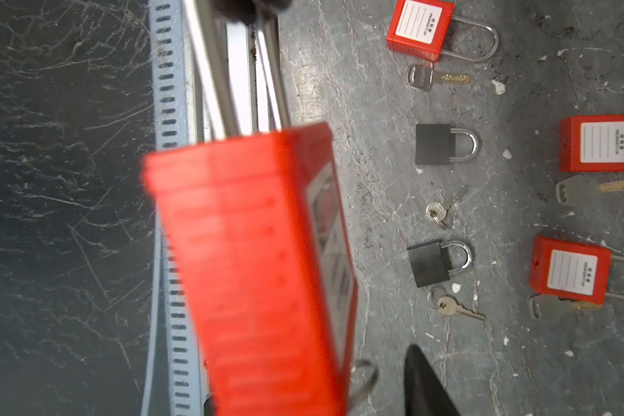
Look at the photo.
From the camera's view, does the silver key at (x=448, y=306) sit left or right of the gripper? Right.
In the wrist camera image, does the red padlock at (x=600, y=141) need to be moved right or left to be at the silver key? Left.
Which way, up or down in the image, would the red padlock have to slide to end up at the silver key? Down.
